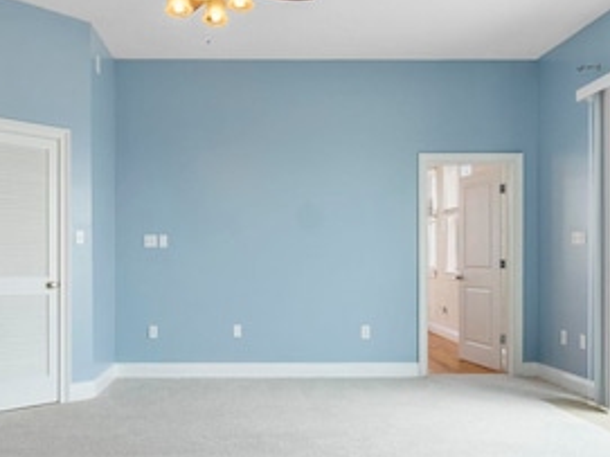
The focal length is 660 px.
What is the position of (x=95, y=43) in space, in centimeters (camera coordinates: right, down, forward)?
(-172, -150, 542)

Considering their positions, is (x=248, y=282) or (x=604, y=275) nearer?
(x=604, y=275)

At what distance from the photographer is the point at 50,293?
191 inches

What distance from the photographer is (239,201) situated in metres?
6.20

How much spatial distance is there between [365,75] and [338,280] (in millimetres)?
1938

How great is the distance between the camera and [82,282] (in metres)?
5.14

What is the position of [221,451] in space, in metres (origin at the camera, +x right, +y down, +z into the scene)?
(-0.48, 1.27, 3.66)

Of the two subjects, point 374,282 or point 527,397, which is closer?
point 527,397

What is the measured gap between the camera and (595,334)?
507 cm

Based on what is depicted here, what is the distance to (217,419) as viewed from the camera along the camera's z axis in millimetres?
4412

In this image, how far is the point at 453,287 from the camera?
9.29 metres

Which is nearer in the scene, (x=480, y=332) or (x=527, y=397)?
(x=527, y=397)

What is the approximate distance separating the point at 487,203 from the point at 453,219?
235cm

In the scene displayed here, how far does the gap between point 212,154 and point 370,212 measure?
1573 millimetres

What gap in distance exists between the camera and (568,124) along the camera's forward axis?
5.92 m

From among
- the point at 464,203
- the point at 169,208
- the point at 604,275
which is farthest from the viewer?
the point at 464,203

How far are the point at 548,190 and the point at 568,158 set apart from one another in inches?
17.5

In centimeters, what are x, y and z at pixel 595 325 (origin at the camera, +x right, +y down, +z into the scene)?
(214, 73, 508)

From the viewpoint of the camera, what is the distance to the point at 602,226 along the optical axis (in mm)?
5000

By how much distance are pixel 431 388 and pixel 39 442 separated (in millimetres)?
3243

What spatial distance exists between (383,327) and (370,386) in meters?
0.69

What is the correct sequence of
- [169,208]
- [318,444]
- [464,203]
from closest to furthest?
[318,444]
[169,208]
[464,203]

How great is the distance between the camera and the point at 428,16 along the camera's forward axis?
5.32 meters
